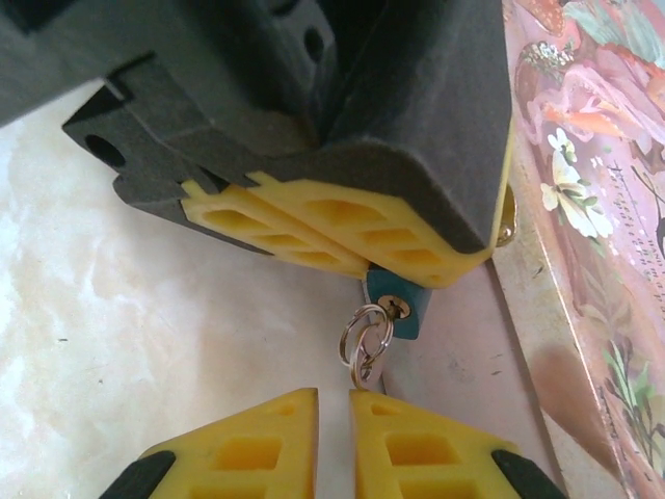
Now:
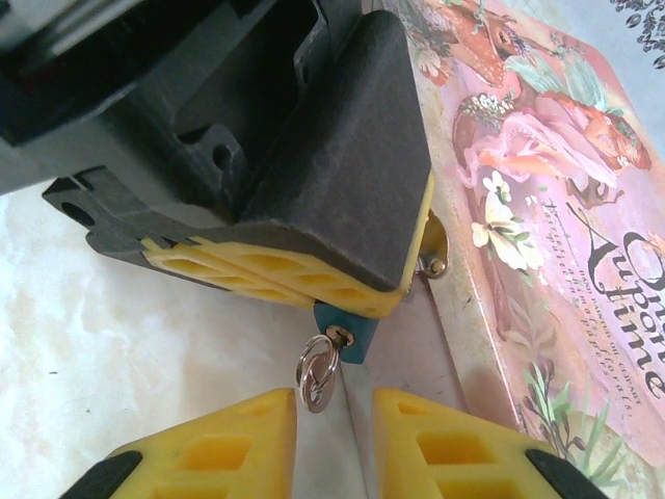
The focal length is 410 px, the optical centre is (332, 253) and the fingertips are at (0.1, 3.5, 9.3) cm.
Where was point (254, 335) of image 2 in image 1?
[275, 304]
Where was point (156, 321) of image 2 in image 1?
[172, 287]
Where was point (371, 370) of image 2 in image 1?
[412, 348]
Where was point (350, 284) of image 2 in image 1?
[429, 242]
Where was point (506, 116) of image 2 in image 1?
[567, 69]
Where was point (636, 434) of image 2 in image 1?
out of view
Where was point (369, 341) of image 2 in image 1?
[423, 314]
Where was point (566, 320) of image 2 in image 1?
[640, 295]
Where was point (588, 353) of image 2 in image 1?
[662, 332]
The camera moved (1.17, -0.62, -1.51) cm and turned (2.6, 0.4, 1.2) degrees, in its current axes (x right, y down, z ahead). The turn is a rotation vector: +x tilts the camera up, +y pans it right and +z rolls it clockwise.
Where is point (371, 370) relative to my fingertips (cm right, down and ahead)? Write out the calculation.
Match in image 1: (412, 348)
Lens distortion: small
Without the rotation = (412, 348) rotated by (-2.6, -0.4, -1.2) degrees = (412, 366)
Disparity in x = 412 − 371 = 41 px
Pixels from centre = 412 − 332 = 80 px
Depth = (focal length × move right − pixels from centre × move ahead) ÷ disparity = (410 × 1.17 − 80 × (-1.51)) ÷ 41 = (479.7 − (-120.8)) ÷ 41 = 600.5 ÷ 41 = 14.6 cm
Right of the camera = (x − centre x) × depth ÷ focal length = (371 − 332) × 14.6 ÷ 410 = 1.4 cm
Down from the camera = (y − centre y) × depth ÷ focal length = (370 − 253) × 14.6 ÷ 410 = 4.2 cm
Offset = (right, down, depth) − fingertips = (1.4, 4.2, 14.6) − (0.1, 3.5, 9.3) = (1.3, 0.7, 5.3) cm
Is that point where the fingertips would close? no
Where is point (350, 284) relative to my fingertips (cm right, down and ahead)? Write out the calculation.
Match in image 1: (429, 242)
Lens distortion: small
Without the rotation = (429, 242) rotated by (-2.6, -0.4, -1.2) degrees = (426, 259)
Disparity in x = 426 − 350 = 76 px
Pixels from centre = 426 − 332 = 94 px
Depth = (focal length × move right − pixels from centre × move ahead) ÷ disparity = (410 × 1.17 − 94 × (-1.51)) ÷ 76 = (479.7 − (-141.94)) ÷ 76 = 621.64 ÷ 76 = 8.2 cm
Right of the camera = (x − centre x) × depth ÷ focal length = (350 − 332) × 8.2 ÷ 410 = 0.4 cm
Down from the camera = (y − centre y) × depth ÷ focal length = (284 − 253) × 8.2 ÷ 410 = 0.6 cm
Offset = (right, down, depth) − fingertips = (0.4, 0.6, 8.2) − (0.1, 3.5, 9.3) = (0.3, -2.9, -1.1) cm
Is that point where the fingertips would close? no
